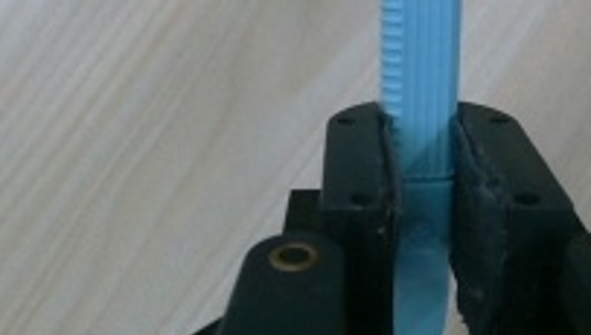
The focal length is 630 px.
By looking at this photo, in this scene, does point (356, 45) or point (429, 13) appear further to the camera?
point (356, 45)

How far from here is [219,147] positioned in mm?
202

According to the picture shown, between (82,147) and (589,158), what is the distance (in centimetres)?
15.8

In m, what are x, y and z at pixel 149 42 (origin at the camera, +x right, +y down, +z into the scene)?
(-0.049, -0.043, 0.218)

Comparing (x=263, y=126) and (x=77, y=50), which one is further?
(x=77, y=50)

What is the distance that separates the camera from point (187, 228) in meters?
0.199

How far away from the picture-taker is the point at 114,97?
0.712 ft

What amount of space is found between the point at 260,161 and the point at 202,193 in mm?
21

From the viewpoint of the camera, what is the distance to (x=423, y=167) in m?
0.091

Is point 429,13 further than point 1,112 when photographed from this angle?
No

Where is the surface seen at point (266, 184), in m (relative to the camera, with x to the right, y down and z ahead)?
(-0.008, 0.005, 0.195)

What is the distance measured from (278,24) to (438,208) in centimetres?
12.8

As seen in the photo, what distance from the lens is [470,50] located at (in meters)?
0.185

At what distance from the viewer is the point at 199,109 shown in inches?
8.15

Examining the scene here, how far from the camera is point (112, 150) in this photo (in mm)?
213

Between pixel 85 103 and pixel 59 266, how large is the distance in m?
0.053

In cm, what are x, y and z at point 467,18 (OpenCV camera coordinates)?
(5.3, -4.6, 18.7)

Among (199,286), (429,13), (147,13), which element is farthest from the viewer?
(147,13)

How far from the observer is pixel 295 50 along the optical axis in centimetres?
20.2

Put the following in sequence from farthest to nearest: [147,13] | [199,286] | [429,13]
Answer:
1. [147,13]
2. [199,286]
3. [429,13]

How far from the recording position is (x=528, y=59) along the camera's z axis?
0.589 feet

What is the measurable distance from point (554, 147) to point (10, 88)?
182mm
